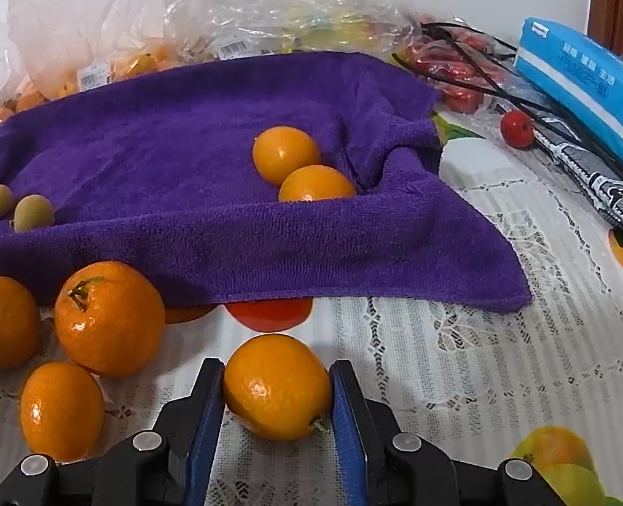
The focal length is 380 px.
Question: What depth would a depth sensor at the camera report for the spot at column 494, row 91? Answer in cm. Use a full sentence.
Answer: From the viewpoint of this photo, the spot at column 494, row 91 is 24.0 centimetres away.

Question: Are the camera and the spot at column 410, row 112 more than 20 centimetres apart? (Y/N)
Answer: Y

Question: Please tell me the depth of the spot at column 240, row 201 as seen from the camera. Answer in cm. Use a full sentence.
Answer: The camera's distance to the spot at column 240, row 201 comes out to 19.4 centimetres.

